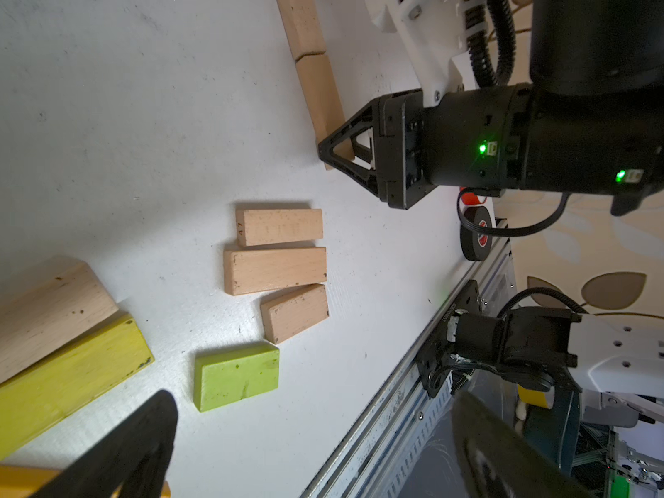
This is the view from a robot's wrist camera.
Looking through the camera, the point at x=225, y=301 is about 19.7 centimetres away.
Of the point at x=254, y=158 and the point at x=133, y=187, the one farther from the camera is the point at x=254, y=158.
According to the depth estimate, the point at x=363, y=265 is 30.2 centimetres from the camera.
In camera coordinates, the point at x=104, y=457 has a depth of 6.3 centimetres.
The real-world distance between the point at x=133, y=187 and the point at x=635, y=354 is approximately 45.5 centimetres.
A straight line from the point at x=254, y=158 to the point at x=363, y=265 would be 15.4 centimetres long.
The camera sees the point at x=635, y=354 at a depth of 29.2 centimetres.
